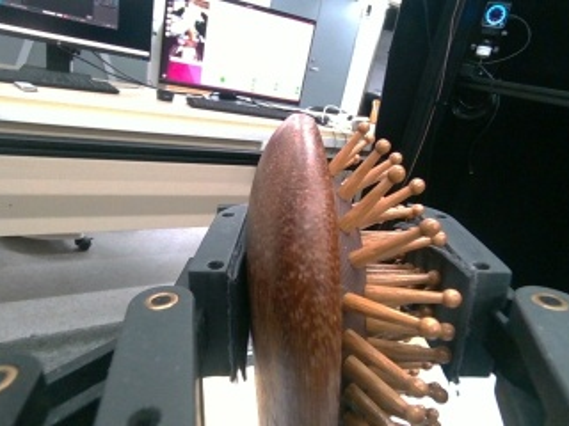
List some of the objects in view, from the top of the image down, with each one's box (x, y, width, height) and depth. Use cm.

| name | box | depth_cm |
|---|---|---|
| computer monitor | [158, 0, 157, 105] | 152.3 |
| black keyboard | [187, 98, 106, 23] | 145.9 |

